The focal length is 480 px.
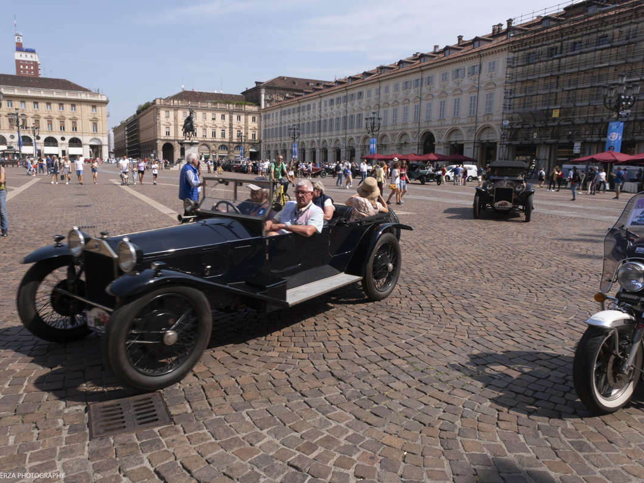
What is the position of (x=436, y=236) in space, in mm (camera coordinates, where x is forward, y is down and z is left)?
(10444, -112, -2479)

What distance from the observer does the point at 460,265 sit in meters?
7.53

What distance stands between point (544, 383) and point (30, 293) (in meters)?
4.16

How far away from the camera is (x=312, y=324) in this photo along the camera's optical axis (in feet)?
15.8

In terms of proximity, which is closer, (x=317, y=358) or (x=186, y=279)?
(x=186, y=279)

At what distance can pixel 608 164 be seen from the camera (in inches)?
1248

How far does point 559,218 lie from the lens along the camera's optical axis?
557 inches

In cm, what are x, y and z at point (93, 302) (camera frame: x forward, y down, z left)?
(366, 47, 177)

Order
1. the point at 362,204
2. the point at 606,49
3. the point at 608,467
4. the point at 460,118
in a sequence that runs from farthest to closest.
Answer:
the point at 460,118 → the point at 606,49 → the point at 362,204 → the point at 608,467

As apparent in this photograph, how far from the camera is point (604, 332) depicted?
3055 mm

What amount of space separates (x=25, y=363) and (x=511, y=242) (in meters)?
8.77

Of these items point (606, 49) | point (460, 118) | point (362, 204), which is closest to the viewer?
point (362, 204)

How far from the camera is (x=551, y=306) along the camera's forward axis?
18.0 feet

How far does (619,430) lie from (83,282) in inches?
159

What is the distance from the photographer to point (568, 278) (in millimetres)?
6795

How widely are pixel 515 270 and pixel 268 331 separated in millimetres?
4390

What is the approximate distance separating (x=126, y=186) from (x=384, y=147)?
4206 cm

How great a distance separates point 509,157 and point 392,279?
44.7 metres

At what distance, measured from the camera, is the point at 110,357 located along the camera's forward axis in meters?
3.04

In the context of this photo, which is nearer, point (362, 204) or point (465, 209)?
point (362, 204)

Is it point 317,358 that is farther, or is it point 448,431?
point 317,358

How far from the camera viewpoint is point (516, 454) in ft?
9.11

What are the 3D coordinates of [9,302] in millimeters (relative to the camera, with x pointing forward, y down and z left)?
(5182, 669, 3441)
